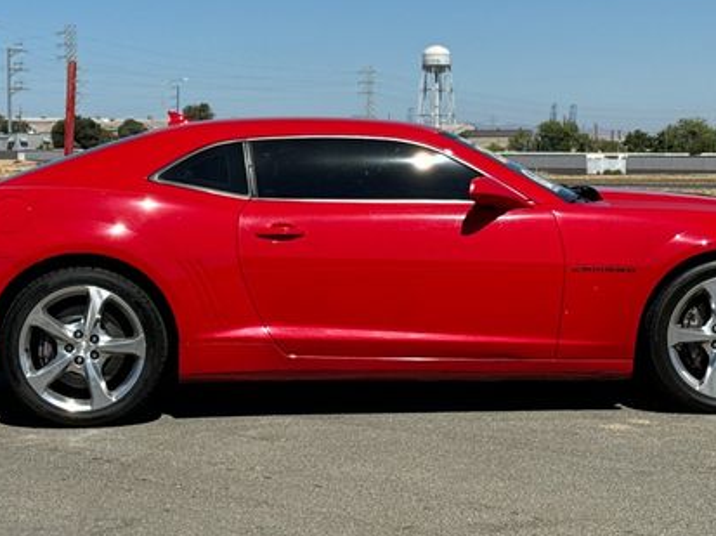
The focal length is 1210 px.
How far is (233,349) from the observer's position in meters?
5.68

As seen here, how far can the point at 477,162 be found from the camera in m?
5.84

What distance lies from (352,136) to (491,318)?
112 cm

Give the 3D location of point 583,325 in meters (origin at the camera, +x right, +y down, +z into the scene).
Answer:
(1.08, 0.27, 5.75)

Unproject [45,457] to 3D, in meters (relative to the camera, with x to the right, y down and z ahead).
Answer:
(-1.35, 0.82, 5.23)

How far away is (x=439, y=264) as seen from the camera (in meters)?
5.66

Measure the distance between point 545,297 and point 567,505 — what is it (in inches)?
58.2

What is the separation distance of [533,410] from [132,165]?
234cm

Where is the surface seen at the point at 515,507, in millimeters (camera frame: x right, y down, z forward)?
(578, 876, 4416)

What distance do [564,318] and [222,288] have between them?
1625 millimetres

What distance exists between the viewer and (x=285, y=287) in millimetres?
5668

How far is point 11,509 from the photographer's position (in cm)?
445

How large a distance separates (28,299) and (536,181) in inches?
98.6

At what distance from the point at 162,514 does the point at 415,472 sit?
42.7 inches

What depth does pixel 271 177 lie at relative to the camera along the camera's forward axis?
583 centimetres

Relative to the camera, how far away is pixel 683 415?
5952 millimetres

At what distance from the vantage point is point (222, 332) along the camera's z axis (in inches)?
223

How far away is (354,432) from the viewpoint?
564cm
